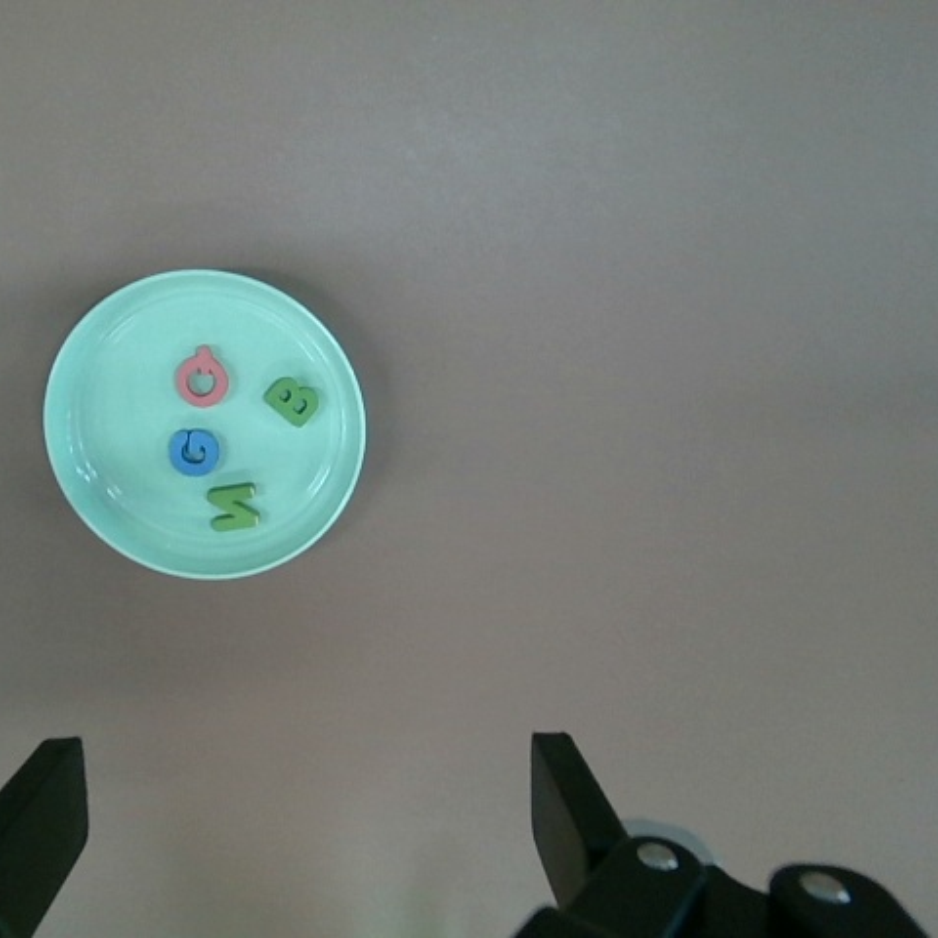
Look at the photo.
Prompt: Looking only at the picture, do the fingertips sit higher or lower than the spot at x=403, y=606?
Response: In the picture, the fingertips appear lower than the spot at x=403, y=606.

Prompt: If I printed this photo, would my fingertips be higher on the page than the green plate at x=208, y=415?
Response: No.

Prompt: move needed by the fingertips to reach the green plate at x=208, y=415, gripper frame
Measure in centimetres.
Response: It needs 8.3 cm to the left, 5.8 cm up and 33.5 cm forward.

